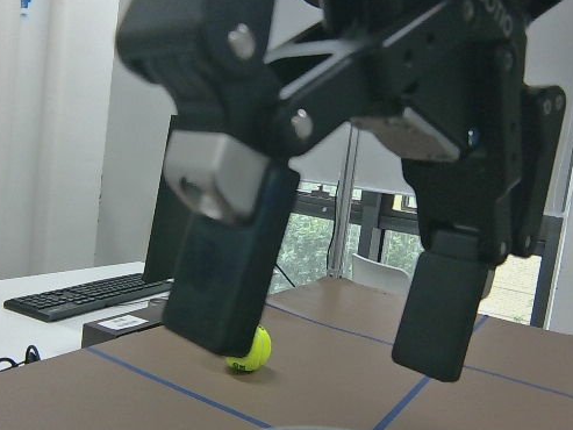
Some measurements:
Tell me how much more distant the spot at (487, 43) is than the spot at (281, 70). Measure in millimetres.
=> 25 millimeters
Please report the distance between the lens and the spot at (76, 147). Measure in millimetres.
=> 2257 millimeters
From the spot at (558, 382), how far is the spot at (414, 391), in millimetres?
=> 272 millimeters
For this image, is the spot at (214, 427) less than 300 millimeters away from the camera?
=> no
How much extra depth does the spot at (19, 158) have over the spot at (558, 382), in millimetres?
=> 1469 millimeters
